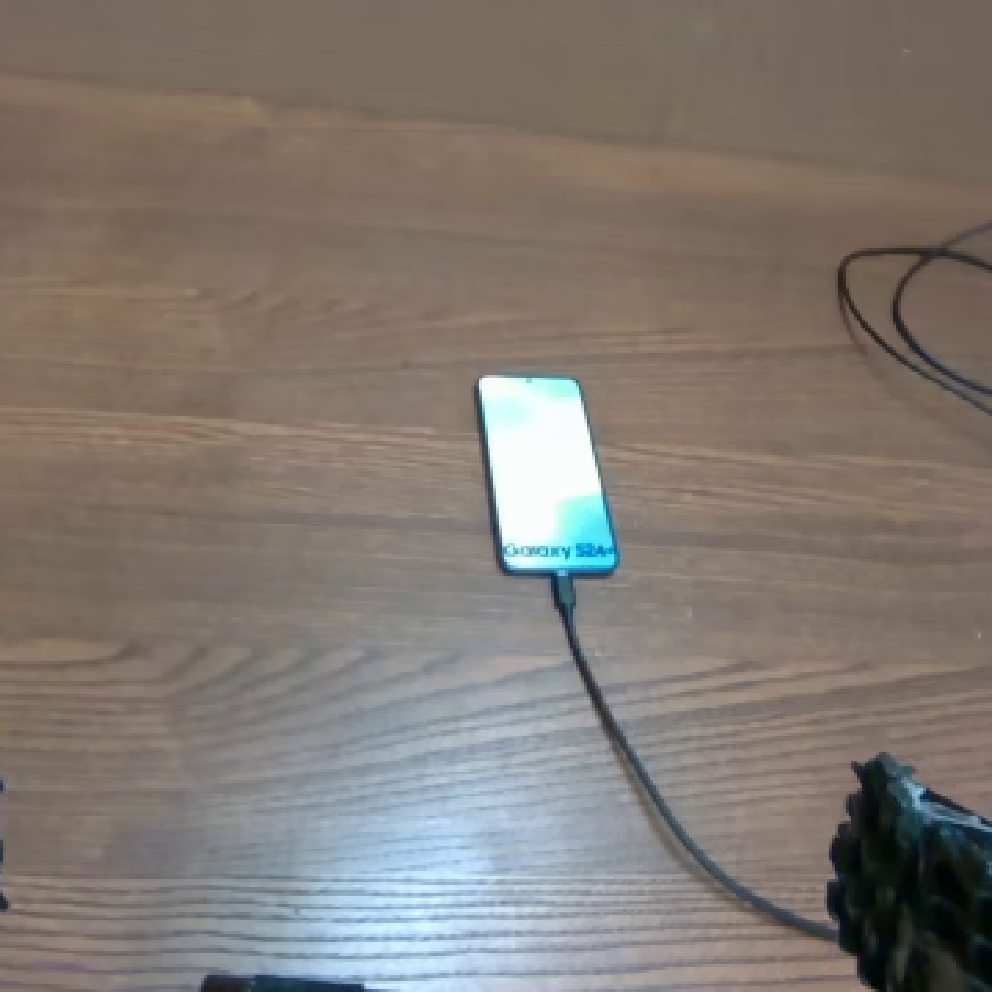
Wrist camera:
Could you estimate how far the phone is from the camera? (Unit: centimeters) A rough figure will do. 58
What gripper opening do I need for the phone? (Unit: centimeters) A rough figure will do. 8
